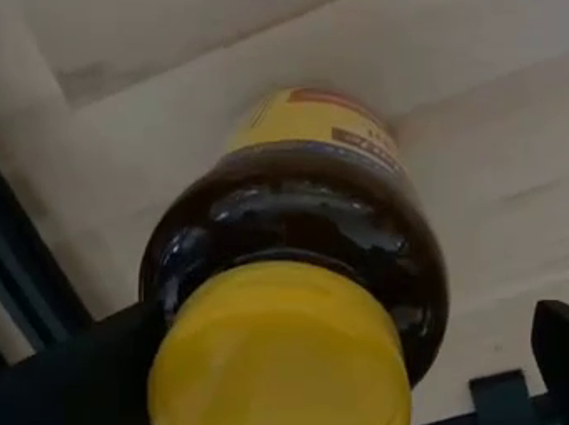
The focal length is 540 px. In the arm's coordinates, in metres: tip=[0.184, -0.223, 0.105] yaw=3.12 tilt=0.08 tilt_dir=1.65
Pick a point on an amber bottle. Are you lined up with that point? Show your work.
Amber bottle: at (296, 245)
Going straight down, the gripper lands at: (357, 327)
Error right in the picture ≈ -0.011 m
Error up in the picture ≈ 0.017 m
Picture right, in the arm's axes = (cos(yaw), sin(yaw)) = (cos(3.12), sin(3.12)) = (-1.000, 0.022)
Picture up, in the arm's axes = (-sin(yaw), cos(yaw)) = (-0.022, -1.000)
Move = error right × picture right + error up × picture up = -0.011 × (-1.000, 0.022) + 0.017 × (-0.022, -1.000) = (0.011, -0.017) m
Goal = tip + move = (0.184, -0.223) + (0.011, -0.017) = (0.195, -0.240) m
Distance to move = √(0.011² + (-0.017)²) = 0.02025 m
Lined up (within 0.02 m)? 0.02025 ≥ 0.02, so no
